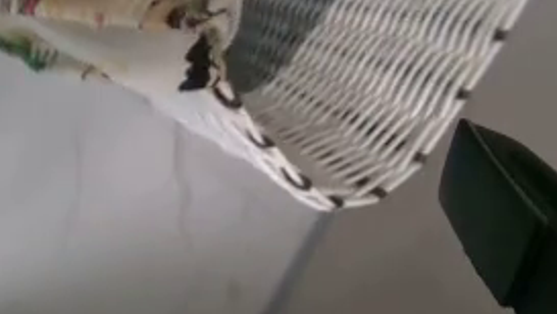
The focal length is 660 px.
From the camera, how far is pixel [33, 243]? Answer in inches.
Roughly 29.1 in from the viewpoint.

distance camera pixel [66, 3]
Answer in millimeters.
Approximately 193 mm.

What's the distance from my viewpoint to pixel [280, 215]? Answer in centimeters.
Around 101.0 cm.

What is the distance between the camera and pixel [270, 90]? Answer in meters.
Close to 0.493 m.

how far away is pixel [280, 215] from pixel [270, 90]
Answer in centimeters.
~53.5 cm

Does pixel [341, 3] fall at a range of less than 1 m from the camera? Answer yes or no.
yes

